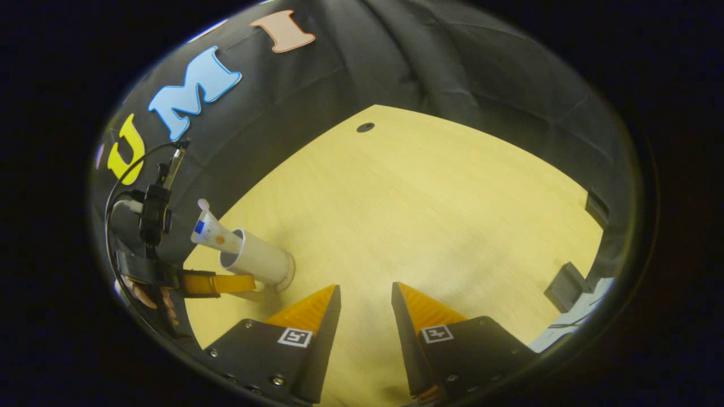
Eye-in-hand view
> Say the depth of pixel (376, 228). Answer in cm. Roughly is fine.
27 centimetres, roughly.
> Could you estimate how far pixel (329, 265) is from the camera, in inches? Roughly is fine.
Somewhere near 10 inches.
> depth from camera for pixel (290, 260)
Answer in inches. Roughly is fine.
Roughly 11 inches.
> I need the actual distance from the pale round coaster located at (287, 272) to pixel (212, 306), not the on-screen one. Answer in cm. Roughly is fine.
Best guess: 28 centimetres.
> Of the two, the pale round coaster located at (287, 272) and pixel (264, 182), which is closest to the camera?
The nearer one is the pale round coaster located at (287, 272).
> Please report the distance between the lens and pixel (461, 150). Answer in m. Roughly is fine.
Maybe 0.28 metres.
